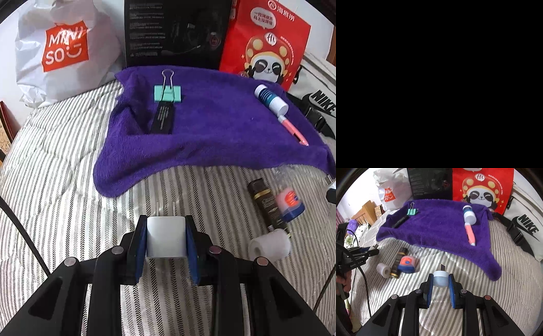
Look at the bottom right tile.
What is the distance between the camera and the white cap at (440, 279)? 107 mm.
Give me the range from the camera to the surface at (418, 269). 164 mm.
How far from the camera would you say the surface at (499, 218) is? 226 mm.
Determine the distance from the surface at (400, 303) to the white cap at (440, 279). 62 mm.
